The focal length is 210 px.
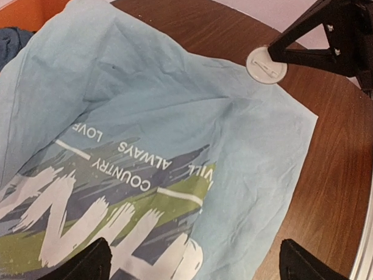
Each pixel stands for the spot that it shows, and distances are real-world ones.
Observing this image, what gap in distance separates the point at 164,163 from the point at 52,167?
141 millimetres

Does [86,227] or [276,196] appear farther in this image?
[276,196]

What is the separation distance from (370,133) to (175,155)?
0.403 m

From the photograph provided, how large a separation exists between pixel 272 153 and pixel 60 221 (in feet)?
0.886

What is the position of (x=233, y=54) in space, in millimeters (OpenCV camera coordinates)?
(87, -159, 353)

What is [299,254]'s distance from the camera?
0.070 m

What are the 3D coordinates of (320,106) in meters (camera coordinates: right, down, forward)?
(0.245, -0.065, 0.319)

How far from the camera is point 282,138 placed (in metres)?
0.266

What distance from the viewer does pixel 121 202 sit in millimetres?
205

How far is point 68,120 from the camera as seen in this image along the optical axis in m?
0.229

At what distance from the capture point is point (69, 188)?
204 millimetres

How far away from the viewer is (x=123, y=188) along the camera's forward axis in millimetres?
213

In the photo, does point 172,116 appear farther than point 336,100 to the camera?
No

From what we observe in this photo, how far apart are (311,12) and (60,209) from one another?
0.308 m

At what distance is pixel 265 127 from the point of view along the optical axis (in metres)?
0.274

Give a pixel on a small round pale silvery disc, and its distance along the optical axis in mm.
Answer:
(266,66), 182 mm

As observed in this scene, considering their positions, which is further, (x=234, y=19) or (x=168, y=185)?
(x=234, y=19)

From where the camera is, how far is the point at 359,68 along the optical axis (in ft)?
0.364
